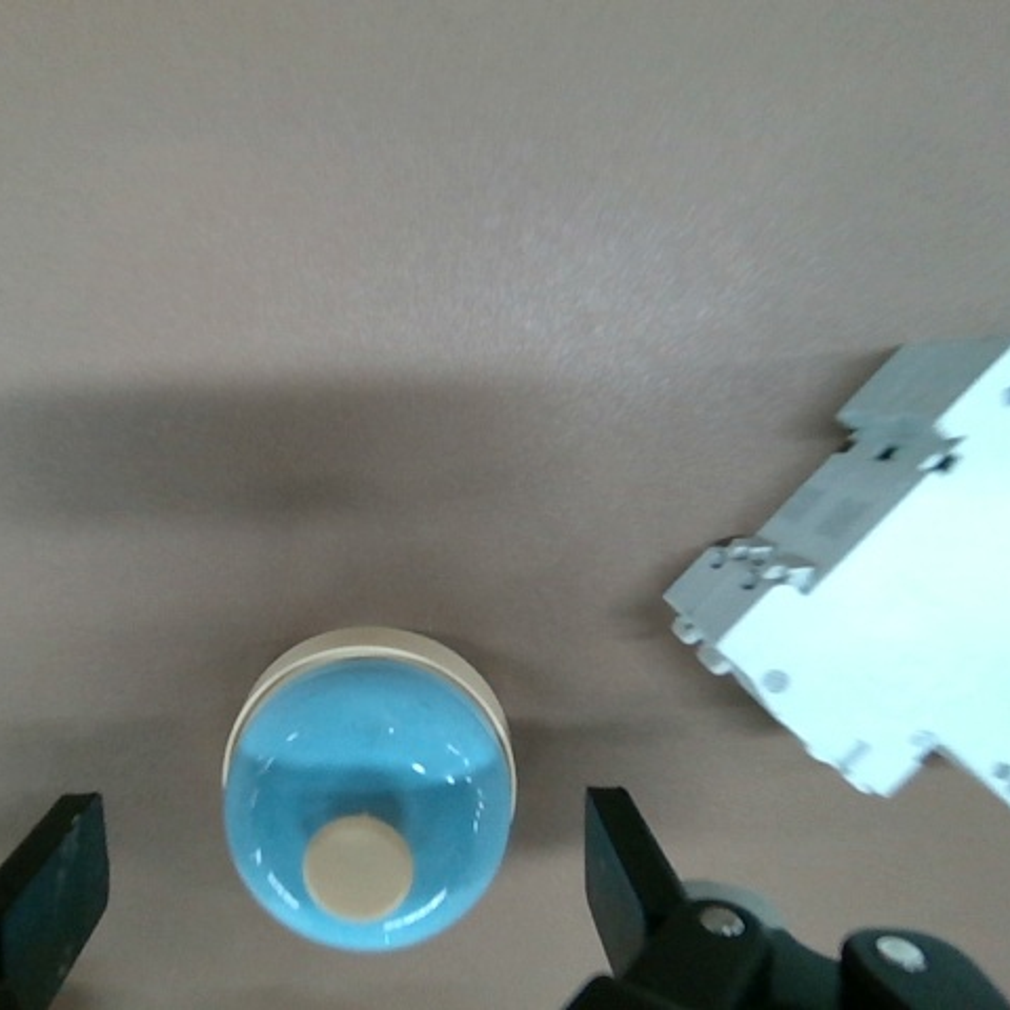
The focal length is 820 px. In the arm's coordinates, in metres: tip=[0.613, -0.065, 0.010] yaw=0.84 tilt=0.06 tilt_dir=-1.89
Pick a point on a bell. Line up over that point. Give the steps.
Bell: at (371, 817)
Where the gripper would land: (344, 804)
Error right in the image: about 0.007 m
Error up in the image: about 0.007 m
Image right, in the arm's axes = (cos(yaw), sin(yaw)) = (cos(0.84), sin(0.84)) = (0.667, 0.745)
Image up, in the arm's axes = (-sin(yaw), cos(yaw)) = (-0.745, 0.667)
Move = error right * image right + error up * image up = 0.007 * (0.667, 0.745) + 0.007 * (-0.745, 0.667) = (-0.001, 0.010) m
Goal = tip + move = (0.613, -0.065) + (-0.001, 0.010) = (0.612, -0.055) m
Length of the move = sqrt((-0.001)^2 + 0.010^2) = 0.010 m
Lined up already (within 0.02 m)? 0.010 < 0.02, so yes
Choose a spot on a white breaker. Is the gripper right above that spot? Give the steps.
White breaker: at (889, 632)
Where the gripper would land: (344, 804)
Error right in the image: about 0.097 m
Error up in the image: about 0.040 m
Image right, in the arm's axes = (cos(yaw), sin(yaw)) = (cos(0.84), sin(0.84)) = (0.667, 0.745)
Image up, in the arm's axes = (-sin(yaw), cos(yaw)) = (-0.745, 0.667)
Move = error right * image right + error up * image up = 0.097 * (0.667, 0.745) + 0.040 * (-0.745, 0.667) = (0.035, 0.099) m
Goal = tip + move = (0.613, -0.065) + (0.035, 0.099) = (0.648, 0.034) m
Length of the move = sqrt(0.035^2 + 0.099^2) = 0.105 m
Lined up (within 0.02 m)? 0.105 >= 0.02, so no
